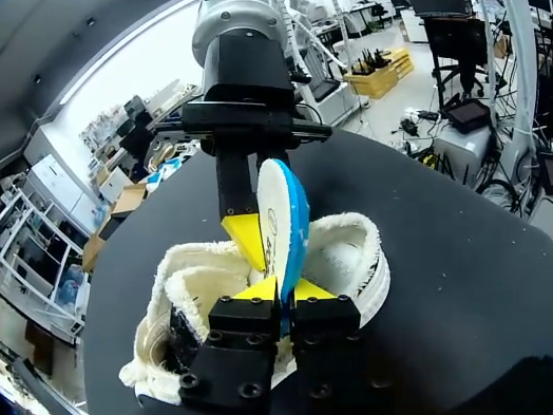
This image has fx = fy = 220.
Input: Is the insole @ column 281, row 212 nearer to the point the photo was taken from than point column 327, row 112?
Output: yes
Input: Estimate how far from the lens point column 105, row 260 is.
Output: roughly 465 mm
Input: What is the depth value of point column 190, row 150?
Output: roughly 1256 mm
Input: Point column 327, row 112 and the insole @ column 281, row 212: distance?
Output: roughly 1670 mm
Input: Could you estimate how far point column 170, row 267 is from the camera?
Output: roughly 116 mm
